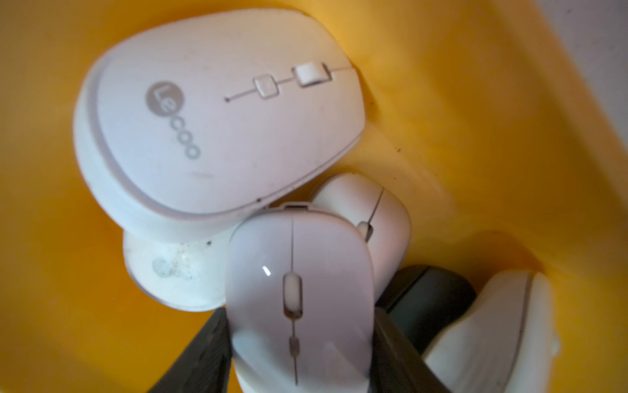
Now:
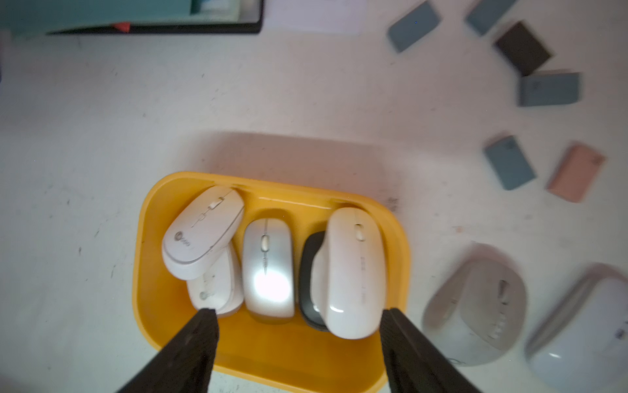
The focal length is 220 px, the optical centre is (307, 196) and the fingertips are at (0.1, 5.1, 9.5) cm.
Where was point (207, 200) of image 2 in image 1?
[288, 47]
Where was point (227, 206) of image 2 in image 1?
[336, 107]
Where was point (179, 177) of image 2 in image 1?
out of view
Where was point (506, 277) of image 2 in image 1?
out of view
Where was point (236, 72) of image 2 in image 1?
out of view
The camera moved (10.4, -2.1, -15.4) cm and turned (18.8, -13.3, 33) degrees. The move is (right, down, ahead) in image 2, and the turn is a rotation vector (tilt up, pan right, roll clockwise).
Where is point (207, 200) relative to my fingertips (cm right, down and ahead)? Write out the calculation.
In image 1: (288, 47)
Lens distortion: small
Without the rotation = (288, 47) rotated by (-18.8, 13.3, -33) degrees = (288, 150)
Parallax in x = 288 − 207 = 81 px
Pixels from centre = 288 − 307 = -19 px
Depth = (focal length × move right − pixels from centre × move ahead) ÷ parallax = (220 × 10.4 − (-19) × (-15.4)) ÷ 81 = (2288 − 292.6) ÷ 81 = 1995.4 ÷ 81 = 24.6 cm
Right of the camera = (x − centre x) × depth ÷ focal length = (207 − 307) × 24.6 ÷ 220 = -11.2 cm
Down from the camera = (y − centre y) × depth ÷ focal length = (200 − 196) × 24.6 ÷ 220 = 0.4 cm
Offset = (right, down, depth) − fingertips = (-11.2, 0.4, 24.6) − (0.1, 5.1, 9.5) = (-11.3, -4.7, 15.1) cm
If I closed now, would that point be between the fingertips? no
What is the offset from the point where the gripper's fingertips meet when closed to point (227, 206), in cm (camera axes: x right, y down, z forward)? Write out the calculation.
In image 1: (336, 107)
Lens distortion: small
Without the rotation = (336, 107) rotated by (-18.8, 13.3, -33) degrees = (351, 163)
Parallax in x = 351 − 227 = 124 px
Pixels from centre = 351 − 307 = 44 px
Depth = (focal length × move right − pixels from centre × move ahead) ÷ parallax = (220 × 10.4 − 44 × (-15.4)) ÷ 124 = (2288 − (-677.6)) ÷ 124 = 2965.6 ÷ 124 = 23.9 cm
Right of the camera = (x − centre x) × depth ÷ focal length = (227 − 307) × 23.9 ÷ 220 = -8.7 cm
Down from the camera = (y − centre y) × depth ÷ focal length = (206 − 196) × 23.9 ÷ 220 = 1.1 cm
Offset = (right, down, depth) − fingertips = (-8.7, 1.1, 23.9) − (0.1, 5.1, 9.5) = (-8.8, -4.0, 14.4) cm
If I closed now, would that point be between the fingertips? no
